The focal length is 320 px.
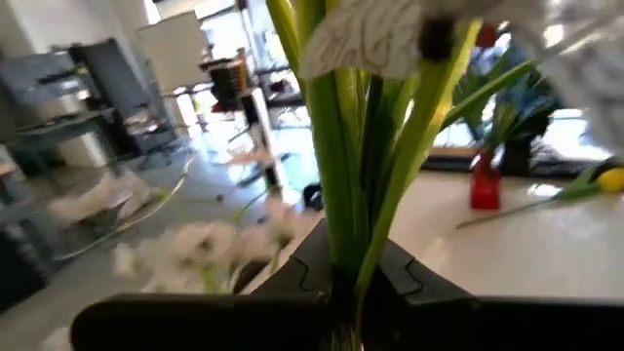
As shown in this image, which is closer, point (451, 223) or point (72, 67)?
point (451, 223)

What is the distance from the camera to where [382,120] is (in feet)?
0.230

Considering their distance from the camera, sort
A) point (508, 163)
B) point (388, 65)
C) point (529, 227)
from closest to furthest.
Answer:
point (388, 65), point (529, 227), point (508, 163)

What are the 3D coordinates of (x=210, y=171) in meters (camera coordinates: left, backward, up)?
(1.160, -3.494, 0.085)

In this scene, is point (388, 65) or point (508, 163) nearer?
point (388, 65)

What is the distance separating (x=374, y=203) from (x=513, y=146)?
2.319 feet

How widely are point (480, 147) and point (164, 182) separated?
3.458 metres

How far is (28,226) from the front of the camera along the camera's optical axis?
235.0cm

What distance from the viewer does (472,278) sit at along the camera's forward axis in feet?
1.496

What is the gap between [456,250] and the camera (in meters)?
0.515

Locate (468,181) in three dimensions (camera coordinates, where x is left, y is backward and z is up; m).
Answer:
(-0.343, -0.702, -0.007)

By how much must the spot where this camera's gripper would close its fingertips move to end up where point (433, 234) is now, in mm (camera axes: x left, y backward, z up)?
(-201, -453, -80)

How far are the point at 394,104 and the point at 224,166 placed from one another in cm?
364.1

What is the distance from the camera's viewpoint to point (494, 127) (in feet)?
1.760

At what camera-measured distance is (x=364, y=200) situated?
2.91 inches

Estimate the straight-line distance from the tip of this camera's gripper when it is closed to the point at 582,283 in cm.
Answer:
47.0

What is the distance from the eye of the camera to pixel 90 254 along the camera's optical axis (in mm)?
2432

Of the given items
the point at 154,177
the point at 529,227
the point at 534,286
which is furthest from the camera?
the point at 154,177

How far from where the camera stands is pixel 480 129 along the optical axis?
1.762 ft

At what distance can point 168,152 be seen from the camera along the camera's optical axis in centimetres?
387.5

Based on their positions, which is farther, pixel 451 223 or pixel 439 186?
pixel 439 186

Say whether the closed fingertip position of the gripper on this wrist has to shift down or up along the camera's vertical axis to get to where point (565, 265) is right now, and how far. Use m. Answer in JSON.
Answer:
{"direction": "down", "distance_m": 0.104}

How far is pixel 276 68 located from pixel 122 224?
7.412 feet

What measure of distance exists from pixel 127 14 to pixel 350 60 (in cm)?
455.5

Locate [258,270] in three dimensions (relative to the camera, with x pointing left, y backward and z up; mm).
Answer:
(96, -543, -158)

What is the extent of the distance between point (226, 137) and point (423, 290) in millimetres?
4095

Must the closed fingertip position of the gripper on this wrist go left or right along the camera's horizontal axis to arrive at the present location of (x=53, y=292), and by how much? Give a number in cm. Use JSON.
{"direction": "left", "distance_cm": 176.0}
